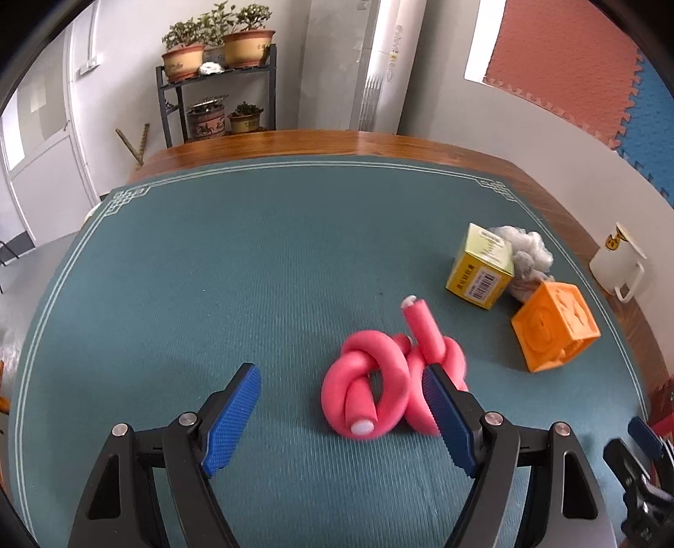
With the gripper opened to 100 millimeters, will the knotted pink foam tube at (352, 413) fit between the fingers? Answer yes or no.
yes

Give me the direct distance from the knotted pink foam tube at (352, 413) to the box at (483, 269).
approximately 142 millimeters

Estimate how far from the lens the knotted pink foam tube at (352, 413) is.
approximately 117 millimeters

